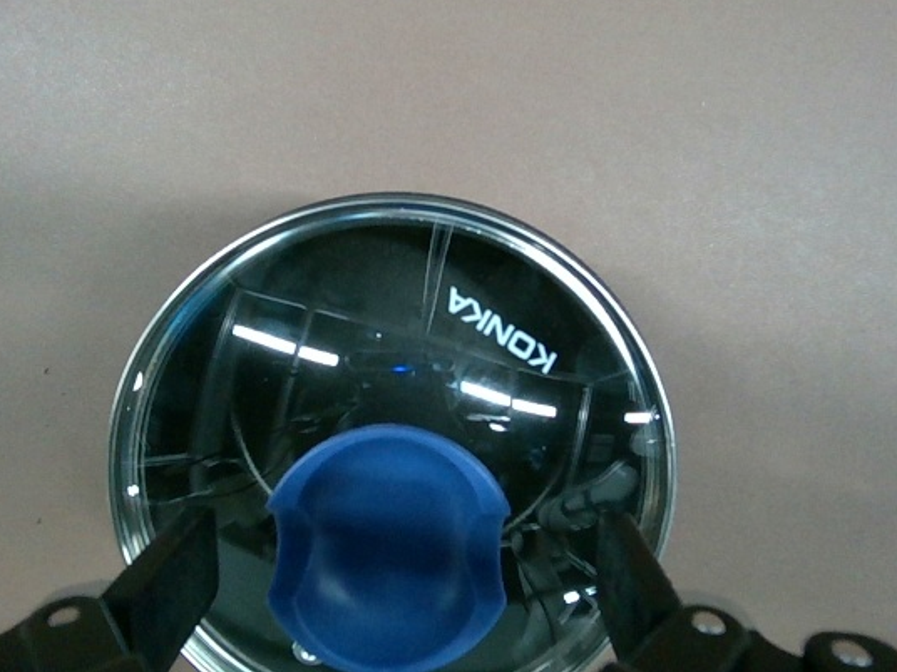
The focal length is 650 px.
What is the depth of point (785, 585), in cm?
29.5
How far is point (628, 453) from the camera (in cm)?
19.1
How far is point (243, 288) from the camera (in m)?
0.197
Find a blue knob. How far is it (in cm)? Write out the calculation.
Pixel: (389, 550)
Endpoints: (276, 552), (501, 552)
Span in pixels = 501 - 276 = 225 px
True span ≈ 5.1 cm
Depth = focal length * true span / span in pixels = 650 * 5.1 / 225 = 14.7 cm
